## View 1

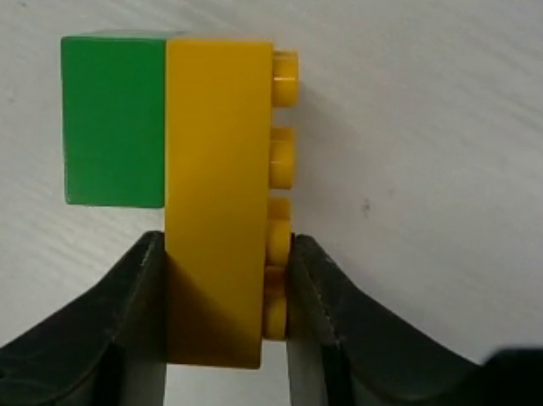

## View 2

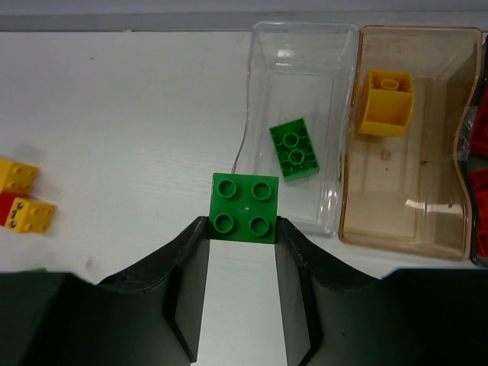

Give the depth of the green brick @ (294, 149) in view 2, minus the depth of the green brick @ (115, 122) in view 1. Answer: 133 millimeters
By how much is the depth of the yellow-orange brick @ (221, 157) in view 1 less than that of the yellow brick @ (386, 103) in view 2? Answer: 101 millimeters
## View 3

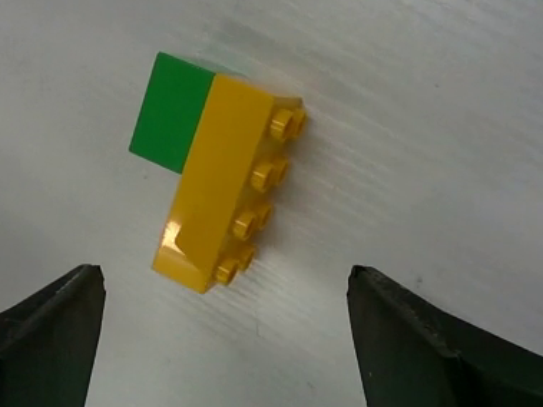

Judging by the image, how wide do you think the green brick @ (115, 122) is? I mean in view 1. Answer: 18 millimeters
